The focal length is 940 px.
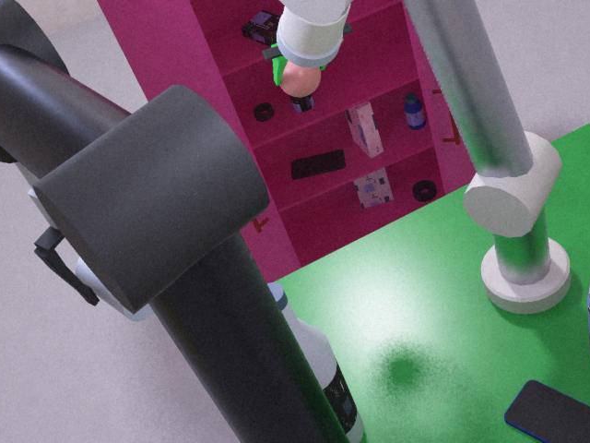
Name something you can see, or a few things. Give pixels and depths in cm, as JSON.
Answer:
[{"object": "phone", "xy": [562, 418], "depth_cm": 114.7}, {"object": "ball", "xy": [300, 79], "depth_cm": 119.7}]

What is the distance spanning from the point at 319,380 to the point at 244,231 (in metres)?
1.087

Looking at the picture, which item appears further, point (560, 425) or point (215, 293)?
point (560, 425)

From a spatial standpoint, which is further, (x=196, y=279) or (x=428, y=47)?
(x=428, y=47)

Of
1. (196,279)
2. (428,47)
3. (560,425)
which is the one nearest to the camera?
(196,279)

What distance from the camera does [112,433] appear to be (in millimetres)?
2337

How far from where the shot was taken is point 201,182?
0.556 meters

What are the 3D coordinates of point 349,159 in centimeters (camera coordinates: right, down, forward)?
(14.1, -16.0, 241.8)

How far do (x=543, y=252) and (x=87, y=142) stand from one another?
2.566 ft

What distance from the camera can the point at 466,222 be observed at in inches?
55.39

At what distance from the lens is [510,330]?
49.64 inches

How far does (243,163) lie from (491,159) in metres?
0.597

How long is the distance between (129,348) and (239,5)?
95.9cm

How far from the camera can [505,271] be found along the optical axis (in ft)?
4.134

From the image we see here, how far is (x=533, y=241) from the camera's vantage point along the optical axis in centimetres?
119.9

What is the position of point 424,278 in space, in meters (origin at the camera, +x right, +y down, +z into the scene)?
(0.188, 0.082, 1.359)

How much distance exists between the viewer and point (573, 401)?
115.9 cm

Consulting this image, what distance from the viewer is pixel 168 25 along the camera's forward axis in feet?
5.474
